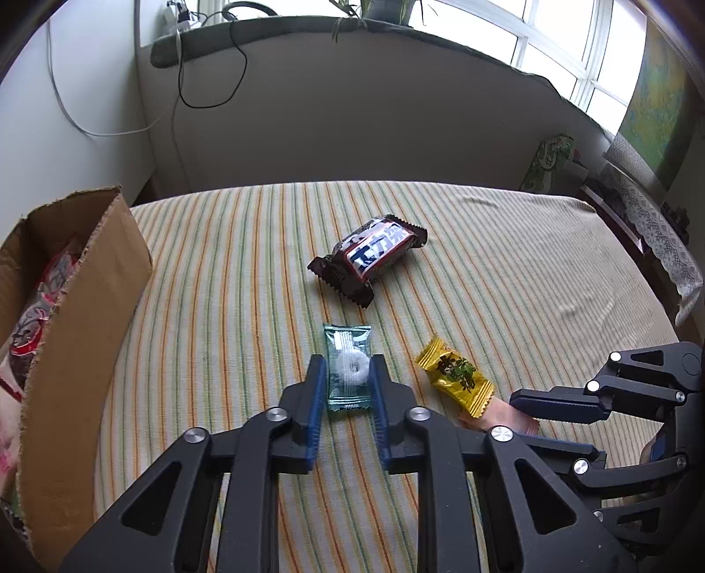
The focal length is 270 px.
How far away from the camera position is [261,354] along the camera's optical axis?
12.8 cm

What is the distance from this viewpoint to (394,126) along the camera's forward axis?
0.533 meters

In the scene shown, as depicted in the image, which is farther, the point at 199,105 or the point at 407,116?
the point at 407,116

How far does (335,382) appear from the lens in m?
0.117

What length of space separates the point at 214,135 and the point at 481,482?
645mm

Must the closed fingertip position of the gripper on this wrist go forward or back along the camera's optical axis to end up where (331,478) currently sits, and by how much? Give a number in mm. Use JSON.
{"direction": "back", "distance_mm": 34}

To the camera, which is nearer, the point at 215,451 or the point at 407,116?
the point at 215,451

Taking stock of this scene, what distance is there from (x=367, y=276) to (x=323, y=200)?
9.7 cm

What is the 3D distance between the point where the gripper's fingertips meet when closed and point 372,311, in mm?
35

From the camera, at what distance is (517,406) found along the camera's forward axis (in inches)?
4.51

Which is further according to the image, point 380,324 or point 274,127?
point 274,127

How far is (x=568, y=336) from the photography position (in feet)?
0.505

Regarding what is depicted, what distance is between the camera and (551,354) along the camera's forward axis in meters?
0.144

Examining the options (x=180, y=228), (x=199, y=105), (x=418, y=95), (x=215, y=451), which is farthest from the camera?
(x=418, y=95)

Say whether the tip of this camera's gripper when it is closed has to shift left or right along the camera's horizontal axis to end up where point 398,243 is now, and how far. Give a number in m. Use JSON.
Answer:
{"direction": "right", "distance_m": 0.031}

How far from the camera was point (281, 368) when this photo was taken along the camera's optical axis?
0.126 metres

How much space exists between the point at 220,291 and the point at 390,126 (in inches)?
22.28

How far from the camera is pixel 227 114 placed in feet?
1.410

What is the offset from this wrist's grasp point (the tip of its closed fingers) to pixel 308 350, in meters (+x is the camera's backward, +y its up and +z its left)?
(-0.003, 0.006, 0.019)

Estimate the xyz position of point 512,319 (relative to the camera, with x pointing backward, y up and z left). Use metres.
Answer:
(-0.158, -0.018, -0.111)

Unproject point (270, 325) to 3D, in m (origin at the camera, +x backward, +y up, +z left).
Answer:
(-0.139, -0.017, 0.041)

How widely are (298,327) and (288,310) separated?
0.012 m

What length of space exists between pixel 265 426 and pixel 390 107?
0.627 m

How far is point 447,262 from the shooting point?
0.596ft

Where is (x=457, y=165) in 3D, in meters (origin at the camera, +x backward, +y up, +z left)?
(-0.647, 0.353, -0.304)

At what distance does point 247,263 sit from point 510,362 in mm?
174

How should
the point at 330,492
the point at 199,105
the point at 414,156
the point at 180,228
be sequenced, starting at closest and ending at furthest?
the point at 330,492
the point at 180,228
the point at 199,105
the point at 414,156
